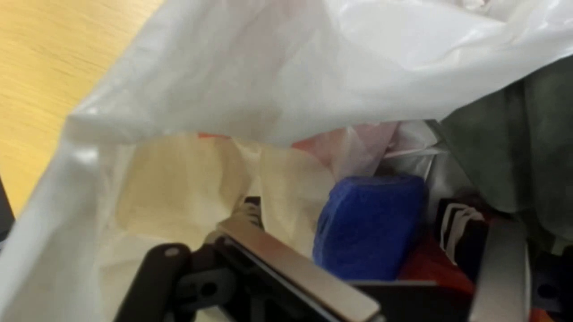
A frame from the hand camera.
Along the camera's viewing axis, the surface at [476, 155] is 6.5 inches out.
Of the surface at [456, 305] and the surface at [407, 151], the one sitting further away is the surface at [407, 151].
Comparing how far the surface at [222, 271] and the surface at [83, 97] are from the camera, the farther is the surface at [83, 97].
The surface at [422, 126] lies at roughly 7.1 inches from the camera.
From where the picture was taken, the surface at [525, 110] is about 6.0 inches away.
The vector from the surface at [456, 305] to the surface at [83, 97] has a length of 9.7 inches.
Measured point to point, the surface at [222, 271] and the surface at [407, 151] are 5.0 inches apart.
